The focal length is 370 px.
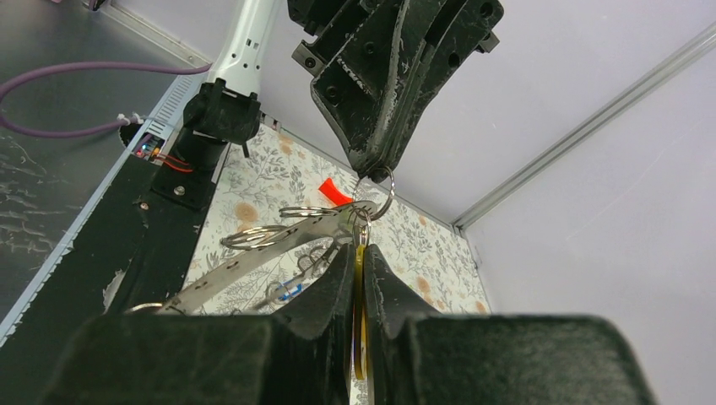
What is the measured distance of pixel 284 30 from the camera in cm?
73.8

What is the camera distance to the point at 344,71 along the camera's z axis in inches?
7.63

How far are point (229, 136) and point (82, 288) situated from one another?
24.8 centimetres

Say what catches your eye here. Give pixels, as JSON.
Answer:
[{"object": "yellow tag", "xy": [359, 287]}, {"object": "blue-tagged key", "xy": [290, 293]}, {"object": "small split ring", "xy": [378, 190]}, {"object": "silvery band", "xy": [253, 257]}]

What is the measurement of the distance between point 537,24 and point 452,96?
22.0cm

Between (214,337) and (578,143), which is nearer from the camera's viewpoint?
(214,337)

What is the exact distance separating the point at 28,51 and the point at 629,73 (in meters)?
1.133

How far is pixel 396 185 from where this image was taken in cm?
103.9

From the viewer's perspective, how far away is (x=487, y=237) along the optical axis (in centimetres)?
105.4

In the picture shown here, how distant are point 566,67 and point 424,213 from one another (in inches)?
18.86

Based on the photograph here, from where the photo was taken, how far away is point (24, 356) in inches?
12.20

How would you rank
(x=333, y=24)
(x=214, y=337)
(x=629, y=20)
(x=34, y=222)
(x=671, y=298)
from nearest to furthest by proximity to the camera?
(x=214, y=337), (x=333, y=24), (x=34, y=222), (x=671, y=298), (x=629, y=20)

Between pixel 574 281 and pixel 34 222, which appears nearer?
pixel 34 222

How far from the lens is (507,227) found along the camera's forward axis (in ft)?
3.322

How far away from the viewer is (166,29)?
72.1 cm

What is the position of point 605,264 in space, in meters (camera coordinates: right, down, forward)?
(0.513, 0.121, 0.759)

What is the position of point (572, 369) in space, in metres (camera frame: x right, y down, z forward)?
(0.018, 0.014, 0.031)

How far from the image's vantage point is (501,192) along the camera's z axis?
1.053m
